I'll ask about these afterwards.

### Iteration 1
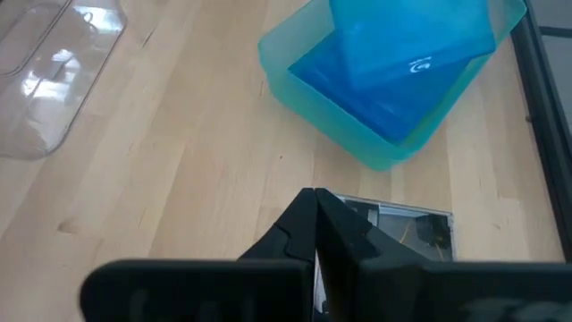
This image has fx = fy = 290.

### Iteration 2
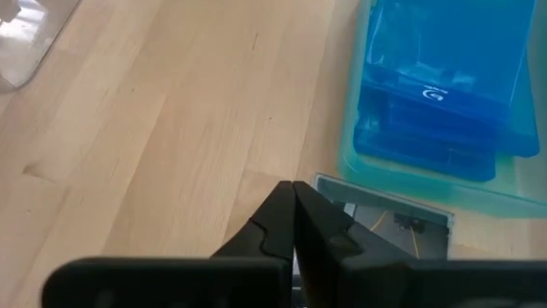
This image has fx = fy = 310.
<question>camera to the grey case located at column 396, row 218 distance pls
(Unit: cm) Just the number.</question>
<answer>26.9</answer>
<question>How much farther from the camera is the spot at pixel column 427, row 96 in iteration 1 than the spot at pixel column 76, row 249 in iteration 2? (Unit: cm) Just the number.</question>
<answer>7.5</answer>
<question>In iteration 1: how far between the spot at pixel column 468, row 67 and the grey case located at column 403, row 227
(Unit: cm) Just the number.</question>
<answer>21.3</answer>
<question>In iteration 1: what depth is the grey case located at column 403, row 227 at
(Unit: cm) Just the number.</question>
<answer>27.0</answer>
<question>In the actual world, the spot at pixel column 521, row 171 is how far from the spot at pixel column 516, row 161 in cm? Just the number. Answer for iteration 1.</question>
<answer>1.2</answer>
